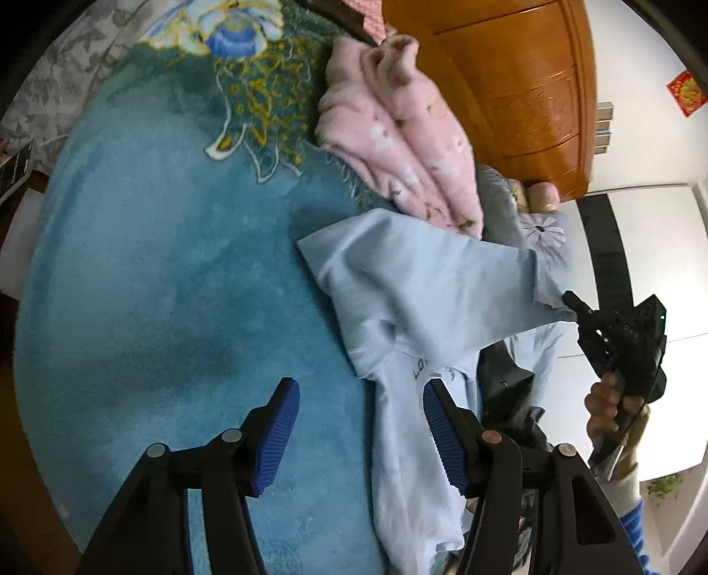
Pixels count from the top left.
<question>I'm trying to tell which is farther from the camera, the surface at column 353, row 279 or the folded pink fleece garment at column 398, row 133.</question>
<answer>The folded pink fleece garment at column 398, row 133.</answer>
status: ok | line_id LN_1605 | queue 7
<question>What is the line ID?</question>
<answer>LN_1605</answer>
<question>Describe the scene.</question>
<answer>A bed with a blue-green floral cover and a carved wooden headboard has several clothes lying on it. A hand on the right holds a black gripper that is lifting part of a pale garment, and another dark gripper reaches in from the bottom. White cabinets stand in the background.</answer>
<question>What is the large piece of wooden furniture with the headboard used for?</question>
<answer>Sleeping or resting on</answer>
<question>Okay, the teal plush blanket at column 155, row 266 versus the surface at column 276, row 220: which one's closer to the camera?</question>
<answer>The teal plush blanket at column 155, row 266.</answer>
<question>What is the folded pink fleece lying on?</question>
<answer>The blue-green bed cover</answer>
